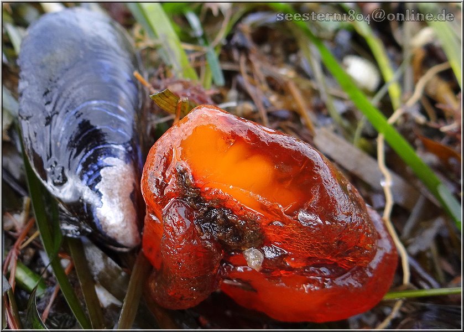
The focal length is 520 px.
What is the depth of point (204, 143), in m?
0.076
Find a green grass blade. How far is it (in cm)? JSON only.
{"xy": [379, 60], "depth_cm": 13.8}
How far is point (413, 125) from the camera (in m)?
0.128
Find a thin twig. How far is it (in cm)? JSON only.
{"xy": [389, 209], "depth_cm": 10.8}
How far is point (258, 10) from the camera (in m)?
0.146
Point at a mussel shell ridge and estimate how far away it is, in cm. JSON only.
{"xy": [83, 120], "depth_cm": 9.6}
